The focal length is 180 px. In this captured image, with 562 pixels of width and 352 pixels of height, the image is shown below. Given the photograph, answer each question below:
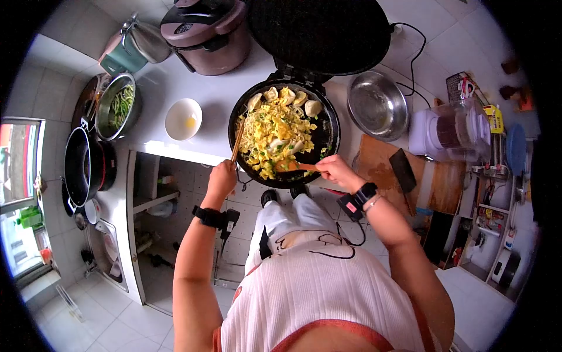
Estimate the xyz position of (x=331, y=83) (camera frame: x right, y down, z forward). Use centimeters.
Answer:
(22.0, -35.1, 55.5)

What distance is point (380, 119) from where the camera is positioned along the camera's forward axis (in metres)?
0.58

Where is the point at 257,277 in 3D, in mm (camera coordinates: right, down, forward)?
(-21, 150, 251)

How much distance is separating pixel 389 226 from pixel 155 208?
1373 mm

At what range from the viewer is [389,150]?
0.57 meters

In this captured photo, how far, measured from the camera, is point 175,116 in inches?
19.78

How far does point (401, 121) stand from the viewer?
1.664 ft

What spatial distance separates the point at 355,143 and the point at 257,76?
0.41 m

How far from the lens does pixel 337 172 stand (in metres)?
0.42

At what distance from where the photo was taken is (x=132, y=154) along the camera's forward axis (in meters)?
0.64

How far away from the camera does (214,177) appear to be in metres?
0.40

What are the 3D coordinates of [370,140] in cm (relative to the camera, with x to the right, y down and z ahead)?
(36.3, -14.5, 57.2)

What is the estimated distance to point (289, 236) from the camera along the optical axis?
1.486 feet

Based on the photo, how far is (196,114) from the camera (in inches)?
20.14

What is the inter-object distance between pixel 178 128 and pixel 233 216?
35.9cm

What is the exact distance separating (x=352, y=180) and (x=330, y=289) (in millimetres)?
262
